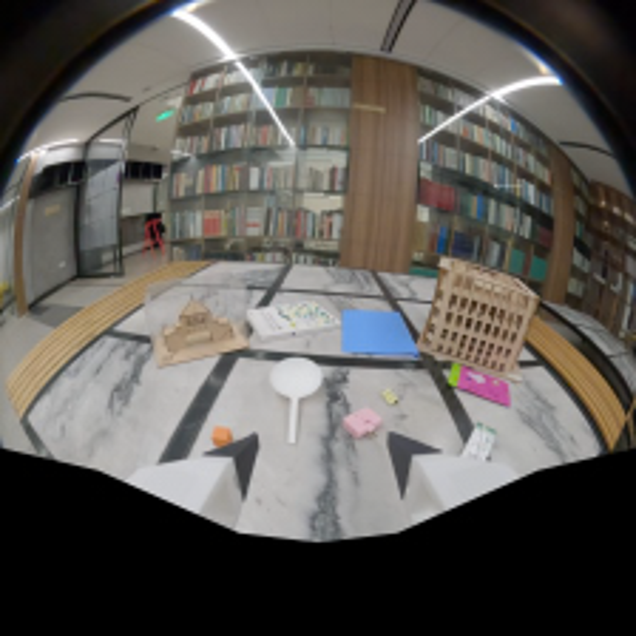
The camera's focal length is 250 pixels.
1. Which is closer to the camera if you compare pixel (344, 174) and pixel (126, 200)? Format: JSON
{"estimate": "pixel (344, 174)"}
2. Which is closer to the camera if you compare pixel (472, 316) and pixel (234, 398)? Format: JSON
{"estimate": "pixel (234, 398)"}
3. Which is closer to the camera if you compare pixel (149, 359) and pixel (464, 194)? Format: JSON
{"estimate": "pixel (149, 359)"}
